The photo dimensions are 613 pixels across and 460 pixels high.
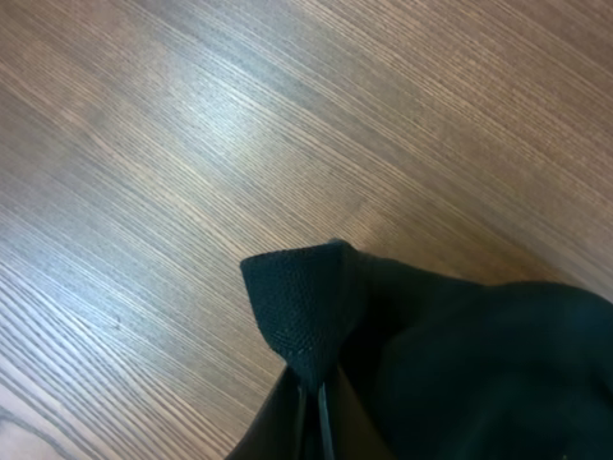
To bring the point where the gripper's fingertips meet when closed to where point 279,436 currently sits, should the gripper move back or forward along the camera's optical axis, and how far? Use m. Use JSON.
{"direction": "back", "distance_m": 0.035}

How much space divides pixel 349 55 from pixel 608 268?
253 mm

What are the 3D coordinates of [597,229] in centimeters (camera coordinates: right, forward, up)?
(21.9, 30.3, 0.1)

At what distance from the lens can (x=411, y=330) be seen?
30.1 cm

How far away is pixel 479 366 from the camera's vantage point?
296mm

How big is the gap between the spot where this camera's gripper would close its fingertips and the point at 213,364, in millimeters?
264

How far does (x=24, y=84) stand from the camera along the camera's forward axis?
328 mm

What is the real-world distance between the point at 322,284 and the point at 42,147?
1.069ft

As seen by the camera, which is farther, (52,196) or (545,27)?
(52,196)

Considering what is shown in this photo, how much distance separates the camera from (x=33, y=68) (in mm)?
326

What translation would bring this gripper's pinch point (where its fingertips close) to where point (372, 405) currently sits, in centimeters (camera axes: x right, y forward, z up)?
(4.7, 21.2, -9.7)

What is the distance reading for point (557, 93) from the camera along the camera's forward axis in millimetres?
296

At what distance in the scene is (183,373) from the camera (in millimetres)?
340

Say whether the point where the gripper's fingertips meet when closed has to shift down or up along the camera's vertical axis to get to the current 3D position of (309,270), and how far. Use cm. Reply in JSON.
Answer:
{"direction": "up", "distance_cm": 2.5}

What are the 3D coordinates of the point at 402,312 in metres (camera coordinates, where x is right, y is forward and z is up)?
(0.071, 0.301, -0.060)

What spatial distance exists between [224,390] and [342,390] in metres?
0.292

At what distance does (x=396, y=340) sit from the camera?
0.998ft

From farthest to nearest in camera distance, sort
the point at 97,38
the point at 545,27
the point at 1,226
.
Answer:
the point at 1,226
the point at 97,38
the point at 545,27

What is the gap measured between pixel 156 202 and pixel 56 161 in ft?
0.284

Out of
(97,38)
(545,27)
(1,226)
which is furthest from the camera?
(1,226)

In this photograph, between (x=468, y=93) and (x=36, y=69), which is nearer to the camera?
(x=468, y=93)

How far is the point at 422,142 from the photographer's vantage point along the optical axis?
0.307 metres

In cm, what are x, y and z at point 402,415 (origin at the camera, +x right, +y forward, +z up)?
(7.2, 30.5, -13.9)

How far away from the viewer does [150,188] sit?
1.074ft

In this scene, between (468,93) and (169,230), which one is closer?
(468,93)

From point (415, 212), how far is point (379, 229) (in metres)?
0.030

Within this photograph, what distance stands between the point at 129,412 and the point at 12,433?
0.108 metres
